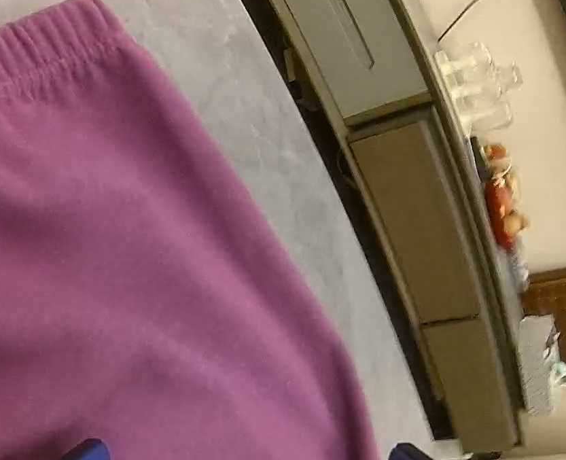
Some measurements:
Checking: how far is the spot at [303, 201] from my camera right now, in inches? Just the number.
13.7
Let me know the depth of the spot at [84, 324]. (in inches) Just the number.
6.1
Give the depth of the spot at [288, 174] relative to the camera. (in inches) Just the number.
13.4
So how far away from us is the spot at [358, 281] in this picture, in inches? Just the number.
15.6
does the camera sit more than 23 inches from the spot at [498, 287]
Yes.
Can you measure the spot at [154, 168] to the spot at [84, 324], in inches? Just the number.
2.9
